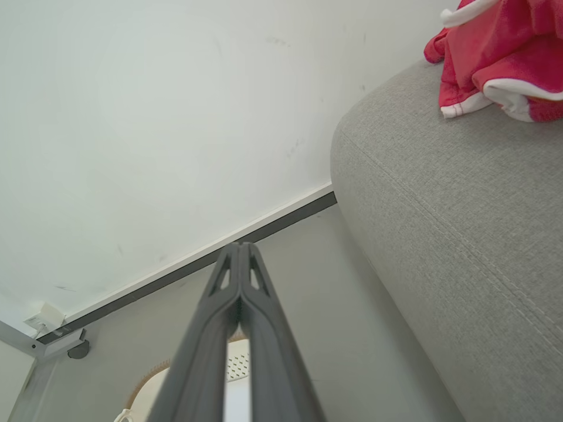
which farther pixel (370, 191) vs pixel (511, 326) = pixel (370, 191)
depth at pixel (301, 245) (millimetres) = 761
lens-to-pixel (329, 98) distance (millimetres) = 663
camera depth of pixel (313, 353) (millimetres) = 536
